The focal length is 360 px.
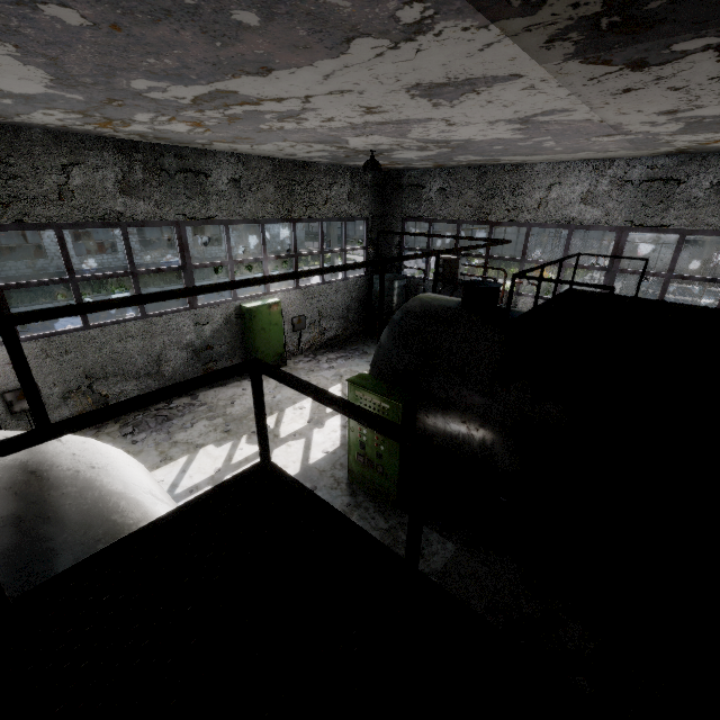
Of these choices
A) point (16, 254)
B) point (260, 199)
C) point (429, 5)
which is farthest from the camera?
point (16, 254)

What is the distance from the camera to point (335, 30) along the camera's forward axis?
9.95 feet

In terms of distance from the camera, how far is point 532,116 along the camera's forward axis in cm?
575

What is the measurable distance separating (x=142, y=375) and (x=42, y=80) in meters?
7.33

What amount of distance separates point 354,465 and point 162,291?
497cm

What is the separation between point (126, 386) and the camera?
32.8 ft

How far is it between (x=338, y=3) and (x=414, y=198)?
42.9 ft

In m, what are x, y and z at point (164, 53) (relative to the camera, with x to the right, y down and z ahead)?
(-1.92, -3.02, 3.55)

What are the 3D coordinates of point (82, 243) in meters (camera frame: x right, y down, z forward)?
(-22.81, -9.58, 29.61)

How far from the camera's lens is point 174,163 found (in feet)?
30.8

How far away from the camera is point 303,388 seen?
179cm

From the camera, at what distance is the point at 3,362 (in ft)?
26.1

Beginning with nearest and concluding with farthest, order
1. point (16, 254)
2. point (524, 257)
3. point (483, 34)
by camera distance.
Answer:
point (483, 34)
point (524, 257)
point (16, 254)

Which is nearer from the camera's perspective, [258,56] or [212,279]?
[258,56]

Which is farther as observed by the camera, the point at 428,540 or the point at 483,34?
the point at 428,540

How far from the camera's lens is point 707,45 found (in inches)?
125

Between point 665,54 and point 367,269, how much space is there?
1319cm

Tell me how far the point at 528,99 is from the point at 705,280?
29.0 ft

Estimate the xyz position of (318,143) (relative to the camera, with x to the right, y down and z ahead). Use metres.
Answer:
(-0.99, -5.20, 8.64)

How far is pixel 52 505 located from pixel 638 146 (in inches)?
474

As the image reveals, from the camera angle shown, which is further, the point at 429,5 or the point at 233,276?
the point at 233,276

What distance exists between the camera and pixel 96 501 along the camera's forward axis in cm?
279

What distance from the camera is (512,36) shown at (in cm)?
308
